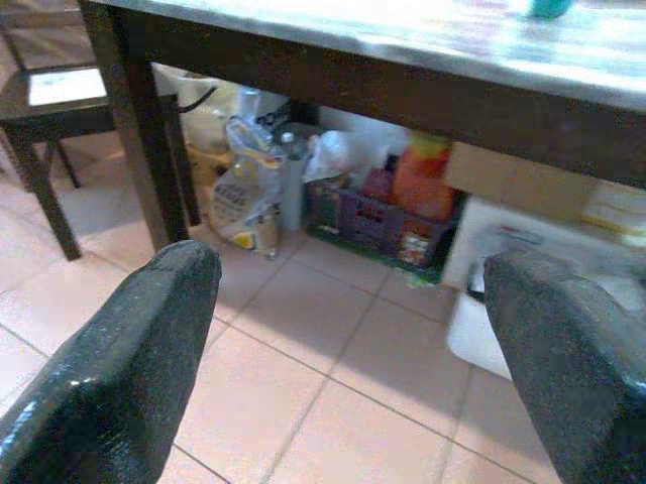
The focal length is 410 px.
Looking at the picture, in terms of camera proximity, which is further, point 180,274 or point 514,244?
point 514,244

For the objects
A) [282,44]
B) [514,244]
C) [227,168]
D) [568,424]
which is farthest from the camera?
[227,168]

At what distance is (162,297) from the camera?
0.070m

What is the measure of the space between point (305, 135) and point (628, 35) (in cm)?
81.5

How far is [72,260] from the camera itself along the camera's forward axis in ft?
3.701

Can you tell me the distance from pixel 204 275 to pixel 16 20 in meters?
1.391

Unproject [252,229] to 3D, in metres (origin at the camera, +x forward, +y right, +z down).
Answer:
(1.146, -0.199, -0.016)

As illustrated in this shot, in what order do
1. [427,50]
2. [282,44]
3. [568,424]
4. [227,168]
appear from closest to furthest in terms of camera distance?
[568,424] < [427,50] < [282,44] < [227,168]

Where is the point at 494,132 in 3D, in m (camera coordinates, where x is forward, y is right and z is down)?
(0.425, 0.176, -0.107)

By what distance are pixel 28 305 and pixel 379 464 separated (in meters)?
0.910

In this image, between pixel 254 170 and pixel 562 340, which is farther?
pixel 254 170

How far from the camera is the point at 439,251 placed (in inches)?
44.80

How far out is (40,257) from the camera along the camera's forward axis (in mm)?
1133

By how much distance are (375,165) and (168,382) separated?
3.807ft

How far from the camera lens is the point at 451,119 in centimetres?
43.7

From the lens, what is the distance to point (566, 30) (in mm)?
460

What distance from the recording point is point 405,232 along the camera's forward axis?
1093 millimetres

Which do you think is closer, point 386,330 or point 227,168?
point 386,330

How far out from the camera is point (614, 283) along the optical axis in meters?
0.776

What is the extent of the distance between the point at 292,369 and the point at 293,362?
0.057 ft

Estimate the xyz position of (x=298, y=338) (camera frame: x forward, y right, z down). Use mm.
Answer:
(967, -61, 244)

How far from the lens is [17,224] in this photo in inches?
48.44
